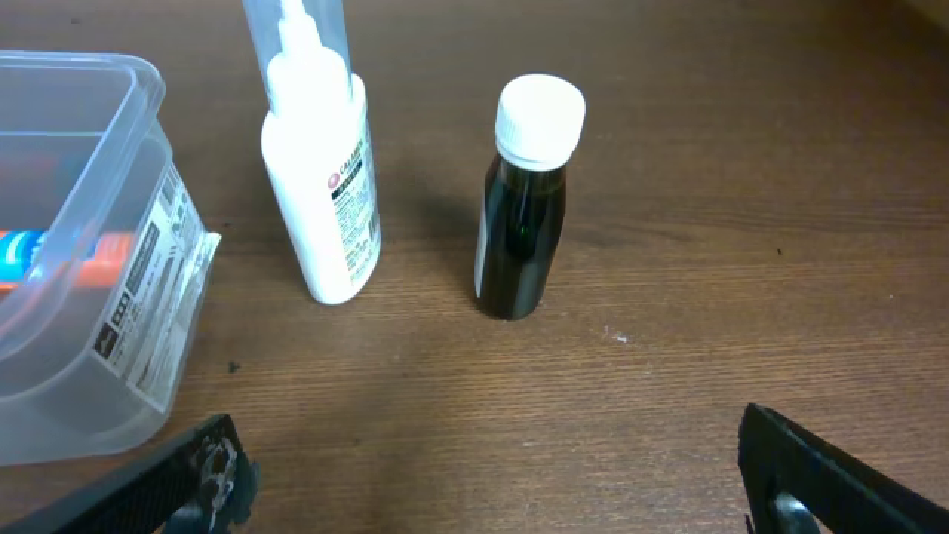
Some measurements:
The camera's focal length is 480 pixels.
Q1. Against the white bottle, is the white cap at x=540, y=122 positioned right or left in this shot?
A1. right

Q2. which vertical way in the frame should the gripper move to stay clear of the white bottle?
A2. down

